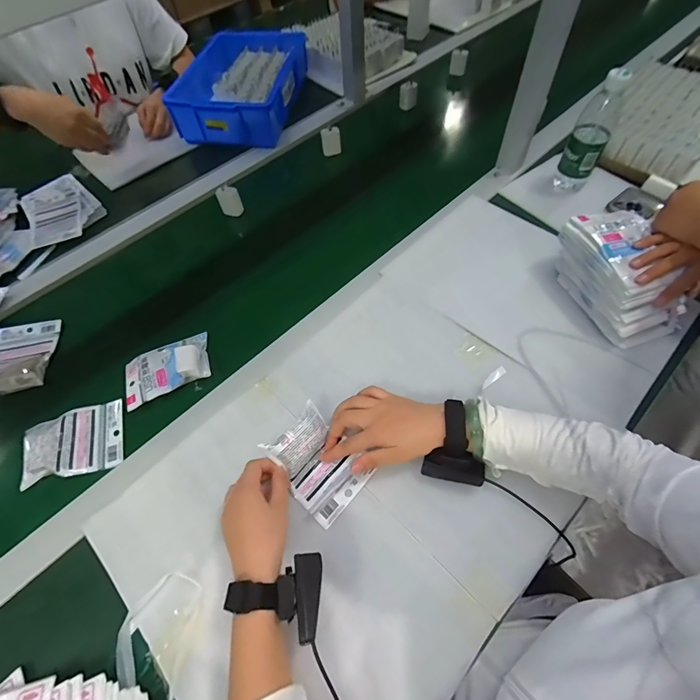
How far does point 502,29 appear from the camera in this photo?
1030 millimetres

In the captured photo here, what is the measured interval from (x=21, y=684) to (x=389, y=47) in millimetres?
1339

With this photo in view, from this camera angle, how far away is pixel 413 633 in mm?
387

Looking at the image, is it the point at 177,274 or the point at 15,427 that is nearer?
the point at 15,427

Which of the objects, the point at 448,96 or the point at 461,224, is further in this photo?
the point at 448,96

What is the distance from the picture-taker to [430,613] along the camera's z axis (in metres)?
0.394

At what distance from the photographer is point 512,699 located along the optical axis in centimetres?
26.6

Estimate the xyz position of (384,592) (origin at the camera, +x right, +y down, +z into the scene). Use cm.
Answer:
(3.7, 26.6, 40.5)

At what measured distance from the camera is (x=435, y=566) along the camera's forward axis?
0.411 meters

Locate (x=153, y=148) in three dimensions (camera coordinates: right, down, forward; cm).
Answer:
(-46.5, -47.7, 87.4)

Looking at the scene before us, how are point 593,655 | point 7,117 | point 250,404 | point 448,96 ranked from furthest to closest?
point 448,96, point 7,117, point 250,404, point 593,655

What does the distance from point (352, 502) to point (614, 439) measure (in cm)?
29.3

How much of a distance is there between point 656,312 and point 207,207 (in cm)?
82.7

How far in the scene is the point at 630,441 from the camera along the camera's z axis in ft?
1.240

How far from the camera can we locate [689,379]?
0.528 metres

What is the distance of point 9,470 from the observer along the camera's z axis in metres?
0.501

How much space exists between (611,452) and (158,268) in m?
0.836

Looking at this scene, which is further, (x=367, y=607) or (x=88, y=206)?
(x=88, y=206)

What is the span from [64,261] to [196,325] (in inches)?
10.33

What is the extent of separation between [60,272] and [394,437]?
703 millimetres

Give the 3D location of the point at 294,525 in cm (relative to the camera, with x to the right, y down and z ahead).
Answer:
(-6.6, 20.8, 43.7)

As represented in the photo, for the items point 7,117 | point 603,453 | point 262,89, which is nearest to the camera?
point 603,453

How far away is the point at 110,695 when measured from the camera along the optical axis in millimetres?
359
